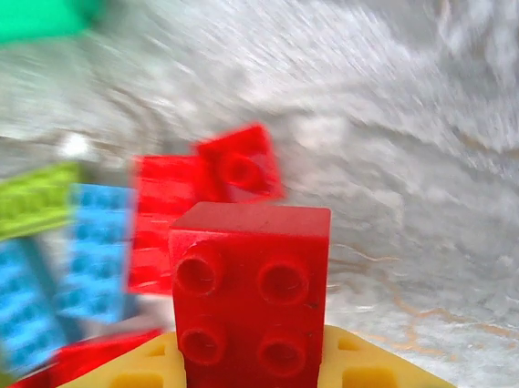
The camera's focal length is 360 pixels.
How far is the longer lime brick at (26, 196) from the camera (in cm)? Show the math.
Real span: about 3.2 cm
Edge pixels: (20, 175), (37, 231)
Apparent span = sqrt((37 - 20)^2 + (231 - 175)^2) = 59 px
Distance = focal length * real span / apparent span = 360 * 3.2 / 59 = 19.5 cm
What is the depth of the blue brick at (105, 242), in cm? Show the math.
Real span: about 6.3 cm
Edge pixels: (93, 319), (115, 186)
Apparent span = sqrt((115 - 93)^2 + (319 - 186)^2) = 135 px
Distance = focal length * real span / apparent span = 360 * 6.3 / 135 = 16.8 cm
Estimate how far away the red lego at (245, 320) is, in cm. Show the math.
Real span: about 2.9 cm
Edge pixels: (176, 318), (323, 323)
Apparent span = sqrt((323 - 176)^2 + (323 - 318)^2) = 147 px
Distance = focal length * real span / apparent span = 360 * 2.9 / 147 = 7.1 cm
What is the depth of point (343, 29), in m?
0.164
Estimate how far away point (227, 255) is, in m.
0.067
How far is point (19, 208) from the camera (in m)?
0.192
